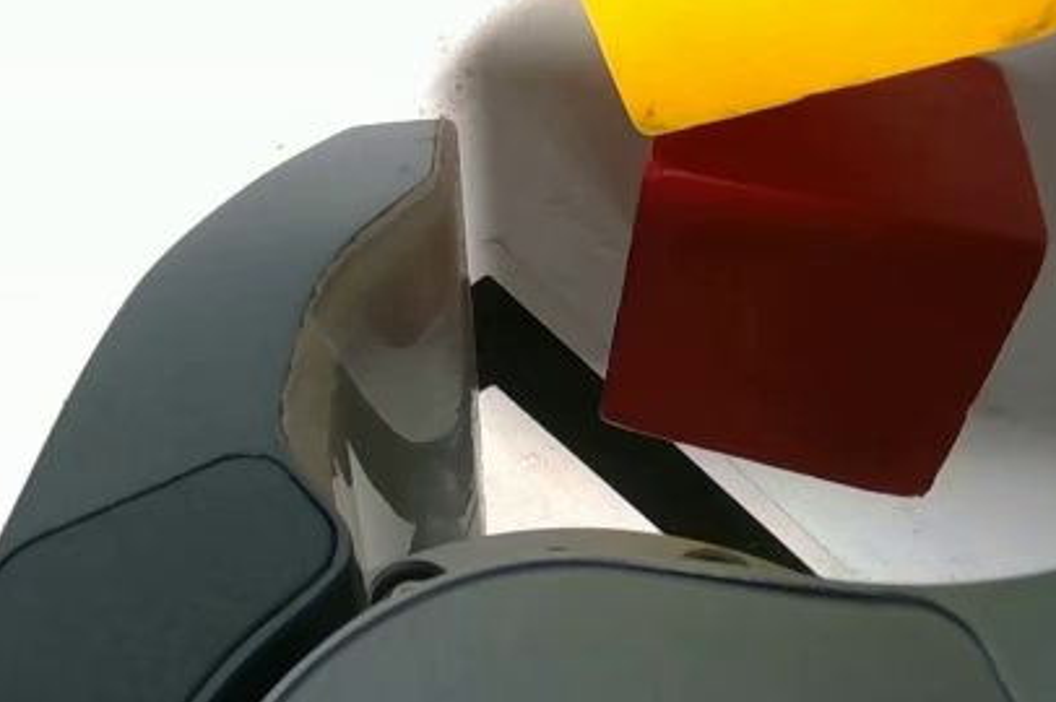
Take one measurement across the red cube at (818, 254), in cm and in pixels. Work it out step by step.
Real size ≈ 4.0 cm
Endpoints: (636, 221), (1028, 294)
Size in the image = √((1028 - 636)² + (294 - 221)²) = 399 px
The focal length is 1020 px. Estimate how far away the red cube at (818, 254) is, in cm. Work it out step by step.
Distance from the camera = focal length · real size / size in the image = 1020 · 4.0 / 399 = 10.2 cm
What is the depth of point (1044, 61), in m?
0.13
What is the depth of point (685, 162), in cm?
10.6
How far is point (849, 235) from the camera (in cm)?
10.3
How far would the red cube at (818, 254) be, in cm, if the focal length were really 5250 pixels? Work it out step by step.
Distance from the camera = focal length · real size / size in the image = 5250 · 4.0 / 399 = 52.6 cm
